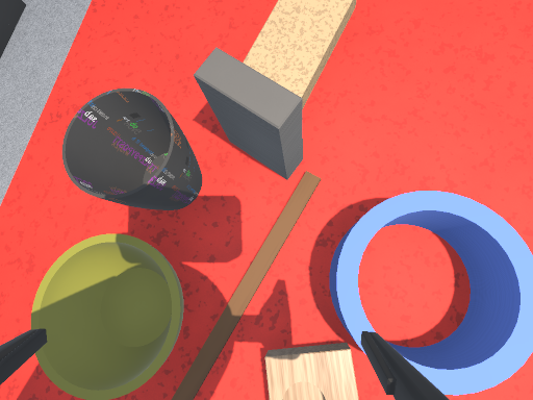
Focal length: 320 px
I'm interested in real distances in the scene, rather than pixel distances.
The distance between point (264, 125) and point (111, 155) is 11cm.
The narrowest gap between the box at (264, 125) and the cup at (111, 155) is 2cm.
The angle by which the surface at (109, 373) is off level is 69°.
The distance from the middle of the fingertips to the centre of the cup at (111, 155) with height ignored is 11cm.
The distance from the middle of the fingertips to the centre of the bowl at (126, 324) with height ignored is 8cm.
